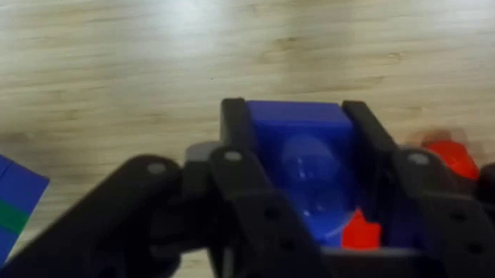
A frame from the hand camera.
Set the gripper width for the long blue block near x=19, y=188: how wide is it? roughly 3.0 centimetres
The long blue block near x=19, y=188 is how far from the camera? roughly 36.6 centimetres
